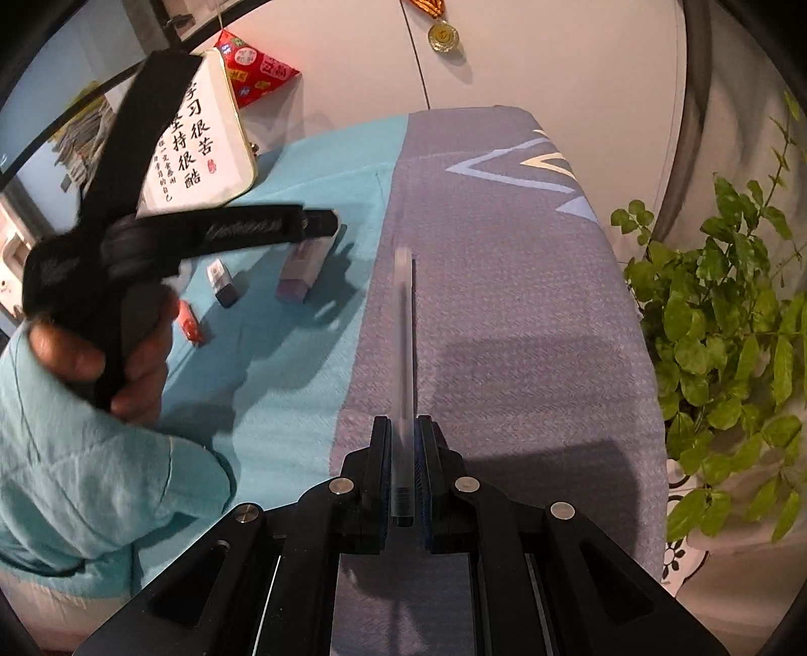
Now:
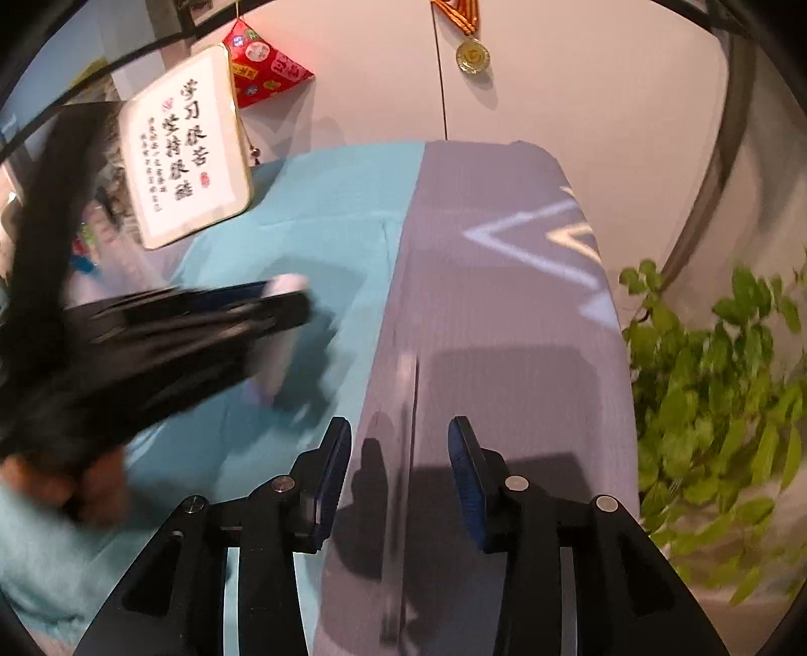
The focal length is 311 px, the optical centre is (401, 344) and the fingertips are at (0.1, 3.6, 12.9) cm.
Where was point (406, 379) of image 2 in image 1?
[402, 264]
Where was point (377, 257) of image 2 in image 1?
[373, 195]
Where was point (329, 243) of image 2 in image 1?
[330, 194]
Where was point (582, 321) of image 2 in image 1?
[561, 217]
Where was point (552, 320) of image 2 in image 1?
[534, 218]
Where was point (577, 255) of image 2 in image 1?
[551, 173]
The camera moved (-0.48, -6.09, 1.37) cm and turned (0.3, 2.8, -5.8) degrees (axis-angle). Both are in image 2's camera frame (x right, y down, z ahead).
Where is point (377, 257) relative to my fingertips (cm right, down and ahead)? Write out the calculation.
Match in image 1: (373, 195)
Lens distortion: too large to triangulate
Estimated depth ≈ 22.6 cm
Right of the camera ≈ -1.8 cm
Down from the camera ≈ -6.6 cm
From the fingertips = (right, down, depth) − fingertips = (-1.8, -6.6, 22.6) − (0.1, 3.6, 12.9) = (-1.9, -10.2, 9.7) cm
Between the fingers? no
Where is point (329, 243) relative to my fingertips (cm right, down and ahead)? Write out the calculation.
Match in image 1: (330, 194)
Lens distortion: too large to triangulate
Estimated depth ≈ 24.3 cm
Right of the camera ≈ -5.9 cm
Down from the camera ≈ -8.3 cm
From the fingertips = (right, down, depth) − fingertips = (-5.9, -8.3, 24.3) − (0.1, 3.6, 12.9) = (-6.0, -11.9, 11.4) cm
Between the fingers? no
